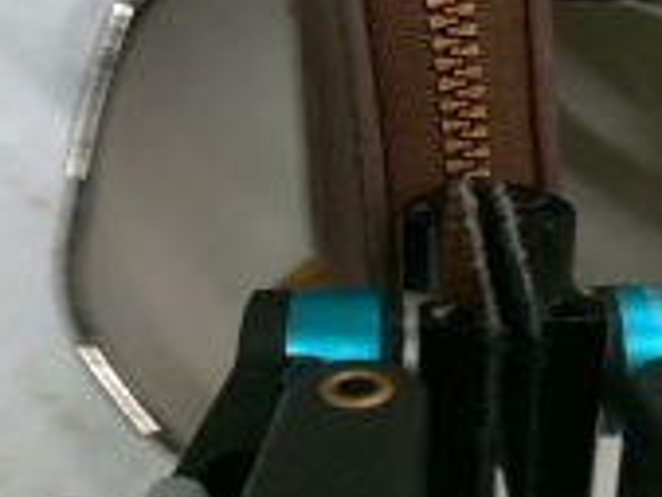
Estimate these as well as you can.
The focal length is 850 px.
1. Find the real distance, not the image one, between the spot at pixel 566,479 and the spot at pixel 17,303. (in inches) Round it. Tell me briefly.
The distance is about 7 in.
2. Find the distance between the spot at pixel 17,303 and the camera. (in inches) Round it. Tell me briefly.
I'd say 9 in.
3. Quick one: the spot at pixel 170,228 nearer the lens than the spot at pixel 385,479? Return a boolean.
False
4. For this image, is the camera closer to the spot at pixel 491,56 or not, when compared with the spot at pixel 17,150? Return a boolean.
True
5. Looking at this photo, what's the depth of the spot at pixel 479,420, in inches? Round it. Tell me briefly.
3 in or so.
